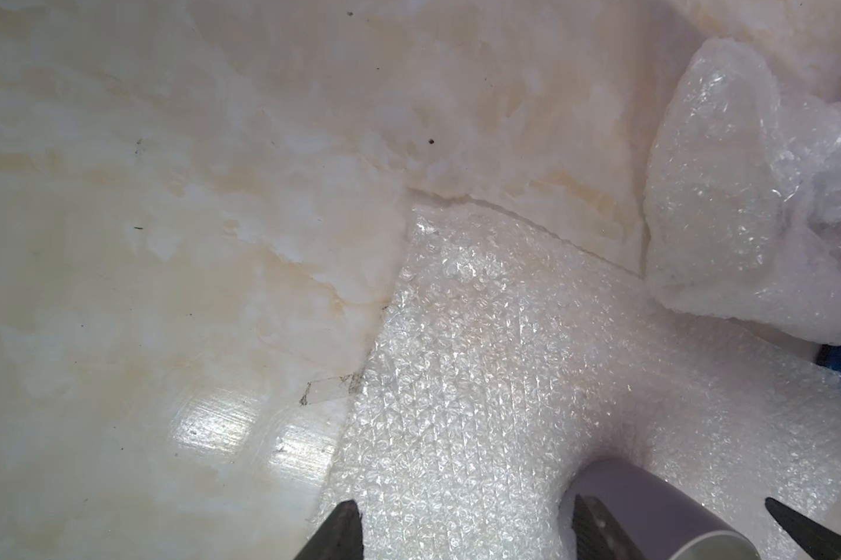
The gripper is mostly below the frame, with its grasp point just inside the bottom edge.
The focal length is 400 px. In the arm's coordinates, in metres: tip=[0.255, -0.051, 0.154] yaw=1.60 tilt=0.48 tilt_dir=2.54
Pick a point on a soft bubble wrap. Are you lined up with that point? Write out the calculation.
Soft bubble wrap: at (829, 238)
Spot straight below the gripper: (389, 380)
Error right in the image ≈ 0.234 m
Error up in the image ≈ 0.075 m
Image right, in the arm's axes = (cos(yaw), sin(yaw)) = (cos(1.60), sin(1.60)) = (-0.029, 1.000)
Image up, in the arm's axes = (-sin(yaw), cos(yaw)) = (-1.000, -0.029)
Move = error right × image right + error up × image up = 0.234 × (-0.029, 1.000) + 0.075 × (-1.000, -0.029) = (-0.082, 0.232) m
Target = tip + move = (0.255, -0.051) + (-0.082, 0.232) = (0.173, 0.181) m
Length of the move = √((-0.082)² + 0.232²) = 0.246 m
Lined up (within 0.02 m)? 0.246 ≥ 0.02, so no
